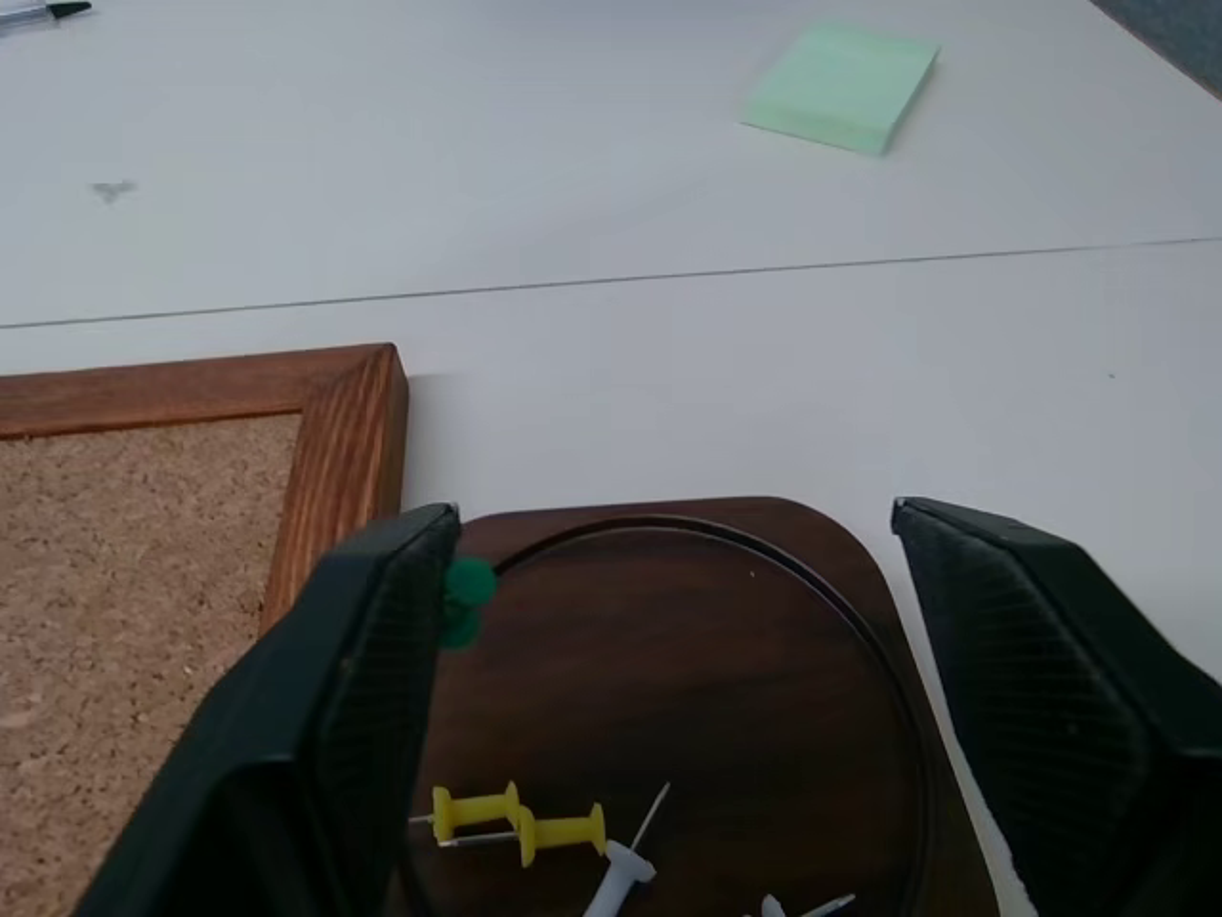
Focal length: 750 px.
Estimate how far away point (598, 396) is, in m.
0.192
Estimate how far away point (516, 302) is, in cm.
21.6
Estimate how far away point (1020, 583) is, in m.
0.073
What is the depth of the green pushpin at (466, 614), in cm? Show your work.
Actual span ≈ 1.2 cm
Endpoints: (464, 645), (472, 558)
Apparent span = √((472 − 464)² + (645 − 558)²) = 87 px
Depth = focal length × actual span ÷ apparent span = 750 × 1.2 ÷ 87 = 10.3 cm
